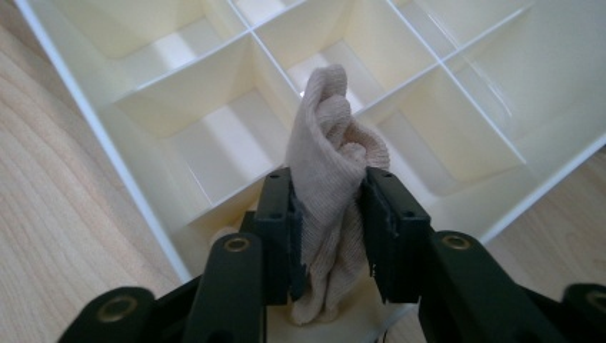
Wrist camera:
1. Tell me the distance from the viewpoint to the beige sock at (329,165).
8.5 centimeters
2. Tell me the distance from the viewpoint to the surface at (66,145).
16.4 centimeters
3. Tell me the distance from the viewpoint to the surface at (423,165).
17.5 centimeters
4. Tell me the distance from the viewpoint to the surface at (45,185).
15.8 centimeters
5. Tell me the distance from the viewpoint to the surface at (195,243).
11.3 centimeters
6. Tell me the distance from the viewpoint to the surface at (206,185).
16.2 centimeters
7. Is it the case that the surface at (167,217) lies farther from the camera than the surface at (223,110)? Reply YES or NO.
NO
